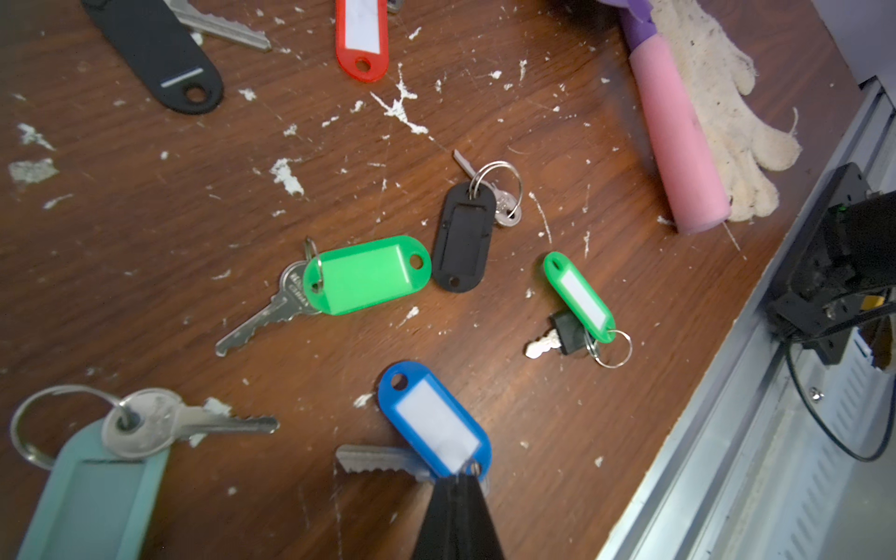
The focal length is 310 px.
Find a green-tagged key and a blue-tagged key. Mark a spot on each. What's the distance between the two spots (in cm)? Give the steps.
Green-tagged key: pixel (365, 275), depth ≈ 11.8 cm
Blue-tagged key: pixel (418, 405), depth ≈ 11.5 cm
Difference across the image ≈ 4.9 cm
Depth difference = 11.8 − 11.5 = 0.3 cm
Distance = √(difference across the image² + depth difference²) = √(4.9² + 0.3²) = 4.9 cm
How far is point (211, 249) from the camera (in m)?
0.108
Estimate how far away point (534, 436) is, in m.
0.140
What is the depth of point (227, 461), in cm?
9.9
